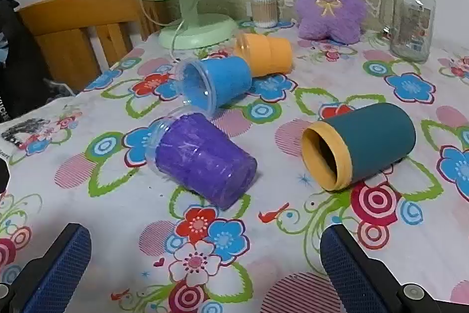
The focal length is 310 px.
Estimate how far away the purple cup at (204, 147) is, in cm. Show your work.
Actual span ≈ 6.1 cm
Edge pixels: (175, 182), (220, 129)
Span in pixels = √((220 - 175)² + (182 - 129)²) = 70 px
Distance = focal length × actual span / span in pixels = 310 × 6.1 / 70 = 27.0 cm
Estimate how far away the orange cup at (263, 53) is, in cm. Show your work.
Actual span ≈ 6.1 cm
Edge pixels: (262, 77), (264, 34)
Span in pixels = √((264 - 262)² + (77 - 34)²) = 43 px
Distance = focal length × actual span / span in pixels = 310 × 6.1 / 43 = 44.0 cm
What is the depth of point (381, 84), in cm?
38.9
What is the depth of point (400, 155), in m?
0.253
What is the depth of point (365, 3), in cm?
52.3
